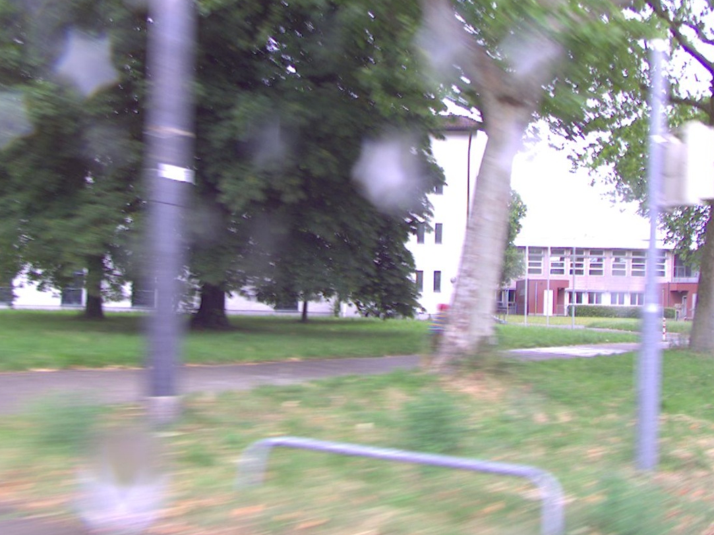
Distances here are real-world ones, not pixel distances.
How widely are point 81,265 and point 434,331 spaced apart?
791cm

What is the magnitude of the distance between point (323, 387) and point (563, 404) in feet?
9.56

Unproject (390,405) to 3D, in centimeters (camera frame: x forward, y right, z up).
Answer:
(719, 36, -147)

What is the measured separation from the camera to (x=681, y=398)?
357 inches

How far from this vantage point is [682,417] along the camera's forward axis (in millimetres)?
7635

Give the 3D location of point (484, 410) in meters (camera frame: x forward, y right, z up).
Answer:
(7.22, 1.39, -1.51)

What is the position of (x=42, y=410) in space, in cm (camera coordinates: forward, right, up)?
(486, -242, -106)

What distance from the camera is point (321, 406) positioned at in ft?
23.1

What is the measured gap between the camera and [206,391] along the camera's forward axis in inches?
282

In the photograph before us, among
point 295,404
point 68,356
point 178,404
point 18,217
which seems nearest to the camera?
point 178,404

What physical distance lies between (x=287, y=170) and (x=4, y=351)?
756cm

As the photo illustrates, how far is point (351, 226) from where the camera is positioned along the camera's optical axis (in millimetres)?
15394

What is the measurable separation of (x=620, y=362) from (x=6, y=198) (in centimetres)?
1423

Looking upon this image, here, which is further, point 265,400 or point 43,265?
point 43,265

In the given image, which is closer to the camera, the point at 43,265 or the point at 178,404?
the point at 178,404

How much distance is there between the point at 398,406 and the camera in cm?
715

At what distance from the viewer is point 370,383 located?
8090 mm

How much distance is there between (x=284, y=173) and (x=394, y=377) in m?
6.08

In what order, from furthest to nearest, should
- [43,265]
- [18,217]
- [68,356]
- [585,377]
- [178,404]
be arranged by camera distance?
[43,265] > [18,217] > [585,377] > [68,356] > [178,404]

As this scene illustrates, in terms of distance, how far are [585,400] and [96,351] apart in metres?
6.89

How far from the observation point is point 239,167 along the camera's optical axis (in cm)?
1365

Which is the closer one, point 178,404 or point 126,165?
point 178,404

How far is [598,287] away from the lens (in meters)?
79.5
